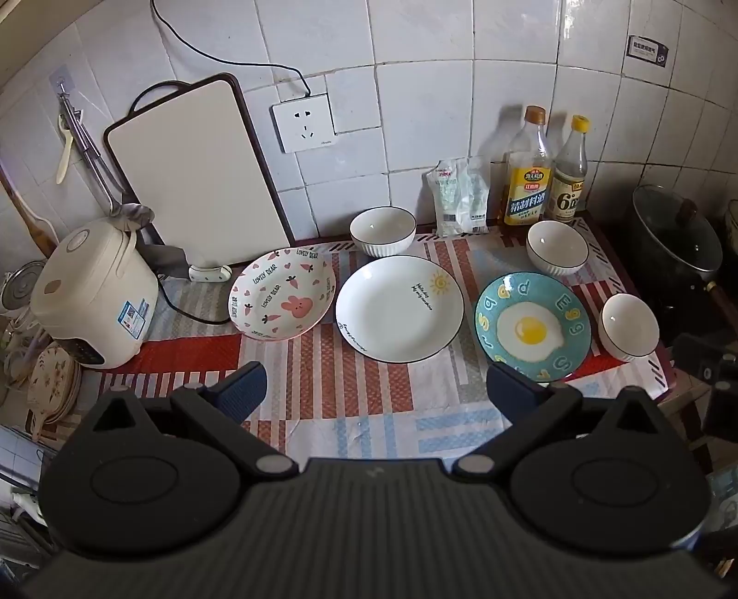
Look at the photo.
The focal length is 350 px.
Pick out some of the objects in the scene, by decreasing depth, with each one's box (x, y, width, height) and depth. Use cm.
white ribbed bowl: [350, 206, 67, 52]; 65.0 cm
pink bear plate: [229, 248, 107, 93]; 61.2 cm
white plastic packet: [426, 158, 63, 79]; 60.1 cm
white ribbed bowl: [526, 220, 63, 56]; 58.1 cm
white plate: [336, 255, 128, 108]; 56.8 cm
glass sauce bottle: [545, 115, 44, 108]; 52.8 cm
teal egg plate: [475, 272, 117, 110]; 51.5 cm
white wall socket: [272, 94, 64, 59]; 49.9 cm
white cutting board: [106, 79, 185, 188]; 49.2 cm
white ribbed bowl: [598, 294, 62, 68]; 45.5 cm
white rice cooker: [30, 218, 128, 151]; 44.4 cm

